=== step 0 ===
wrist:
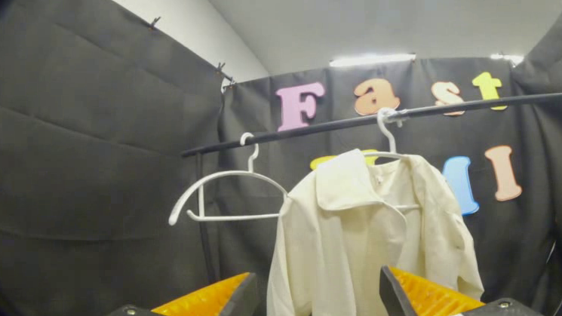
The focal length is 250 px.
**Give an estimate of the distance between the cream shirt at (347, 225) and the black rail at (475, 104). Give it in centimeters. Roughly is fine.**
Looks like 37 cm.

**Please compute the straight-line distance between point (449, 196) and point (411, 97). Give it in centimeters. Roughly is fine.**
That's roughly 94 cm.

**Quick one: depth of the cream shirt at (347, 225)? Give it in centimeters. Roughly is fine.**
32 cm, roughly.

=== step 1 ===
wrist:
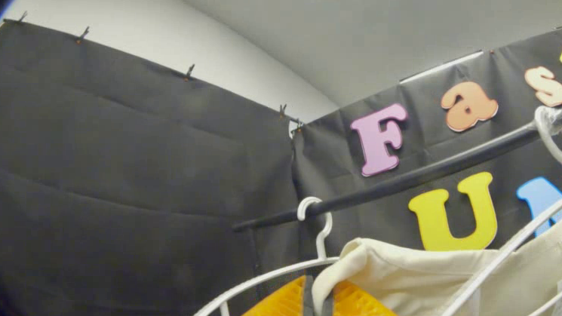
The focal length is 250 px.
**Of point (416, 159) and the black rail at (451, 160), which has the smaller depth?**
That would be the black rail at (451, 160).

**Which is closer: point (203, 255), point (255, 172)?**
Point (203, 255) is nearer.

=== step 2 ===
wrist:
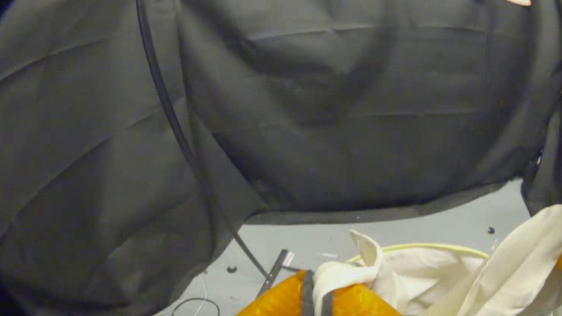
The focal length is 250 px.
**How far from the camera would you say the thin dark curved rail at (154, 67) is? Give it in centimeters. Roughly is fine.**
Looks like 41 cm.

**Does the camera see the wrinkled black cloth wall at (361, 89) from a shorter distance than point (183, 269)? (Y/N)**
Y

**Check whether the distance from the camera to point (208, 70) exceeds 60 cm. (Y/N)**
Y

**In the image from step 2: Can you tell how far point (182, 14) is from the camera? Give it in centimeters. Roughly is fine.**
That's 73 cm.

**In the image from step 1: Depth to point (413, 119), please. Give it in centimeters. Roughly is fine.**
It's 97 cm away.

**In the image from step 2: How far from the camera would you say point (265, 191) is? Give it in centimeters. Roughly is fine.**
Looks like 111 cm.

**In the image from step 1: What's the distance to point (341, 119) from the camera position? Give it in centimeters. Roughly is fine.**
The depth is 127 cm.

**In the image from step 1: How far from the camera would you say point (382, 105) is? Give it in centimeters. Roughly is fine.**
Point (382, 105) sits about 112 cm away.

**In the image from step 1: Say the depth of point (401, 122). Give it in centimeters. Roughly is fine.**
Its depth is about 100 cm.

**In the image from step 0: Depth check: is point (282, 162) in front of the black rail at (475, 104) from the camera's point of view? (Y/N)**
N

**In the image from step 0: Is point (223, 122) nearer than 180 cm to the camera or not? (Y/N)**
Y

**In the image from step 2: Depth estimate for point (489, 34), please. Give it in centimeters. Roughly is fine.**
Estimated at 49 cm.

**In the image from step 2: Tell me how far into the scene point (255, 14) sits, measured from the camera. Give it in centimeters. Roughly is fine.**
I'd say 69 cm.

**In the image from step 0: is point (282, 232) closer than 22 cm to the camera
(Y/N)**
N

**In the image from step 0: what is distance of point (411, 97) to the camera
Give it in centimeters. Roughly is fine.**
Estimated at 110 cm.

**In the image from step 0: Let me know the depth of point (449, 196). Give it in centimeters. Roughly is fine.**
Around 36 cm.

